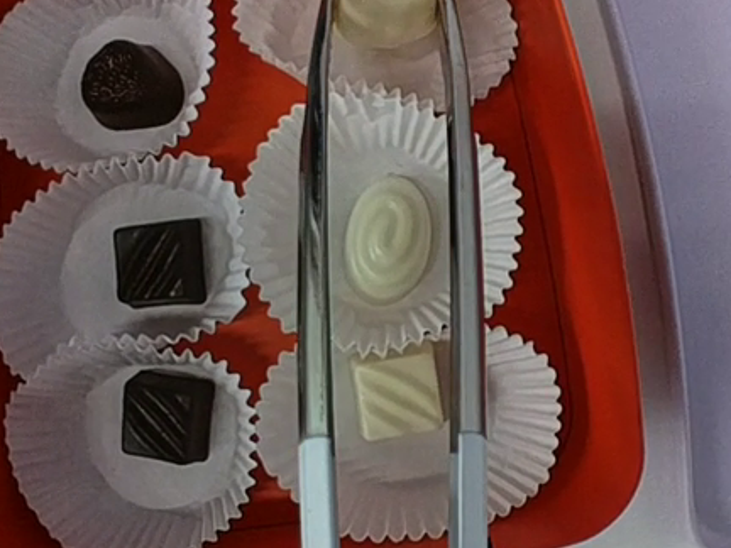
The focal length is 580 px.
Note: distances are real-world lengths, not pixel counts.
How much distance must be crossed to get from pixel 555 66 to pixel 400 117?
0.151 feet

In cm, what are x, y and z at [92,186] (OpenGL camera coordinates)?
(-8.4, 2.7, -16.5)

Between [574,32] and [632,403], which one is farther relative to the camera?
[574,32]

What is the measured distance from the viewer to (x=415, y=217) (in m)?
0.17

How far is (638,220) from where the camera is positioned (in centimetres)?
18.1

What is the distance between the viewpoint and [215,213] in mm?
175

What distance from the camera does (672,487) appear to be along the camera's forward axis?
177 mm

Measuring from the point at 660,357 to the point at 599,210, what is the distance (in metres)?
0.08

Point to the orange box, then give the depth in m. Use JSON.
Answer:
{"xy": [577, 310], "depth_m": 0.155}

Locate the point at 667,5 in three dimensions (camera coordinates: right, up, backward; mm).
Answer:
(112, 103, -183)

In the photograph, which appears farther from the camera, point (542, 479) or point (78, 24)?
point (78, 24)

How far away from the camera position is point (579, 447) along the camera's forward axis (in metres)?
0.16

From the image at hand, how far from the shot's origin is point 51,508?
15.4 cm

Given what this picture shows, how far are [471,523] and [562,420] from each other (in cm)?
10.7

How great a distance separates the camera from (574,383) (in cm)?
16.4

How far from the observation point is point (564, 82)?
0.444ft

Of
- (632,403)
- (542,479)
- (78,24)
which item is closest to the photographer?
(632,403)

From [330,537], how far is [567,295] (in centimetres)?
11.4
